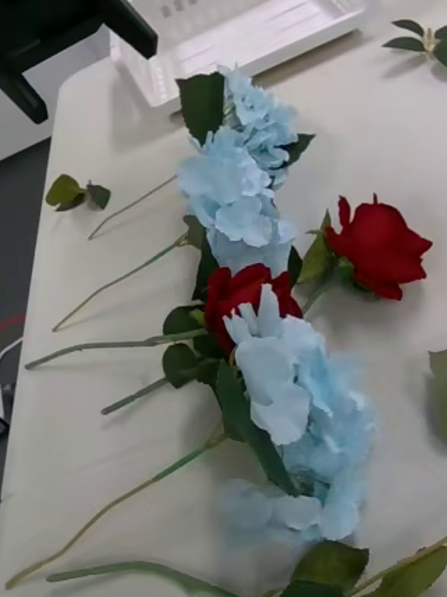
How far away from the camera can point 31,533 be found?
45.6cm

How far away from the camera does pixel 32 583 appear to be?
0.429 metres

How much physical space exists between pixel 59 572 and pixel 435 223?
42.7 cm

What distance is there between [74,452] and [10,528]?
7.7 centimetres

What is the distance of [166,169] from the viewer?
0.723 meters

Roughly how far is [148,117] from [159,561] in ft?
2.124

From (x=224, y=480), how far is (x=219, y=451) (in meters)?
0.025

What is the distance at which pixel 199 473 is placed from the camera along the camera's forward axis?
1.418 feet

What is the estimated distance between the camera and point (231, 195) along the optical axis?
463mm

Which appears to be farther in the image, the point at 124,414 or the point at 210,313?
the point at 124,414

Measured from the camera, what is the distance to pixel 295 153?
63.0 cm

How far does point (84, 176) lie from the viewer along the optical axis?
0.798 m

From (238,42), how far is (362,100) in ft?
1.047

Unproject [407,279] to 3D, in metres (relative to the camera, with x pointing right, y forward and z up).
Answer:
(0.144, 0.431, 0.016)

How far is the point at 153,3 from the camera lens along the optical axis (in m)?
0.886

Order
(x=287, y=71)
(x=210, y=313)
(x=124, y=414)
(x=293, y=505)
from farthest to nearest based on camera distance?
(x=287, y=71), (x=124, y=414), (x=210, y=313), (x=293, y=505)

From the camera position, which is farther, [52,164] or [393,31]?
[52,164]

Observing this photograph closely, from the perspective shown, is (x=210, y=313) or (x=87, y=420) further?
(x=87, y=420)

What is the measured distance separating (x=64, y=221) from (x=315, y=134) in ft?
1.159

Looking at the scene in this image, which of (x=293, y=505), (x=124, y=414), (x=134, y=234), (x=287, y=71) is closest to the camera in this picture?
(x=293, y=505)

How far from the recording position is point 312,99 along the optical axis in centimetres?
69.7

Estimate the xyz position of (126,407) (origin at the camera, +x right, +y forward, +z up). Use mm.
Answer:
(-88, 501, -97)

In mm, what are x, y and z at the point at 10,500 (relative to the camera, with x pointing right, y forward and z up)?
(-186, 485, -176)
